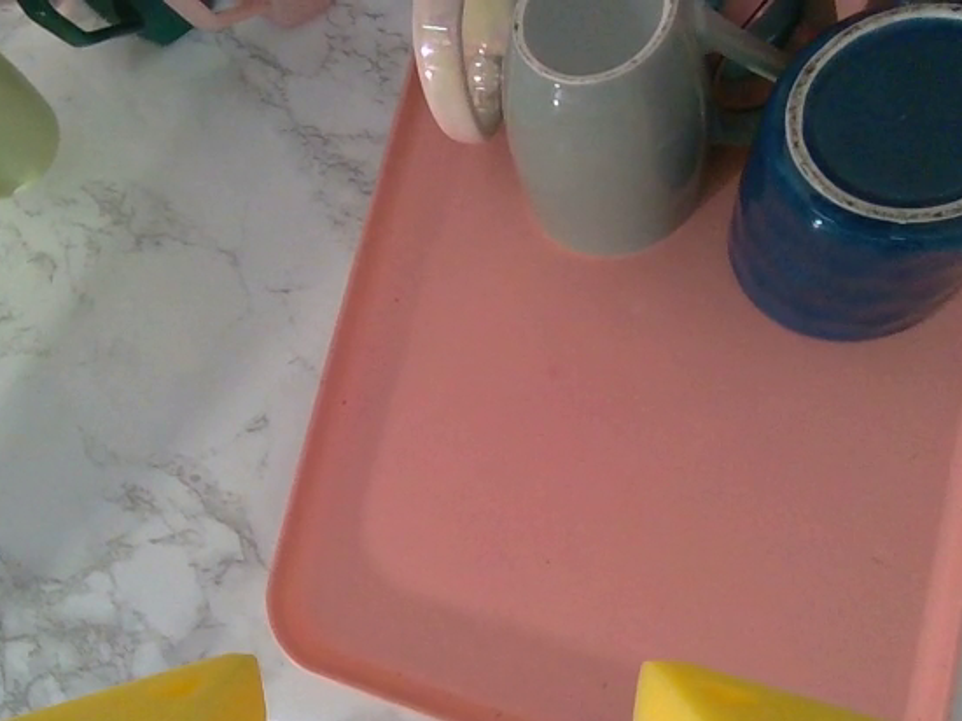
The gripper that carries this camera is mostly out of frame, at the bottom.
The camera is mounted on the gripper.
Your fingertips get to the blue mug if you move the hand 12 centimetres right, 5 centimetres up and 14 centimetres forward.
From the hand's current position, the handle located at [63, 30] is to the left.
The TCP, moving up or down in the tool frame to center on the handle located at [63, 30], needs to go 11 centimetres up.
Counting only the direction the gripper points, the handle located at [63, 30] is ahead of the jaw tips by 32 centimetres.
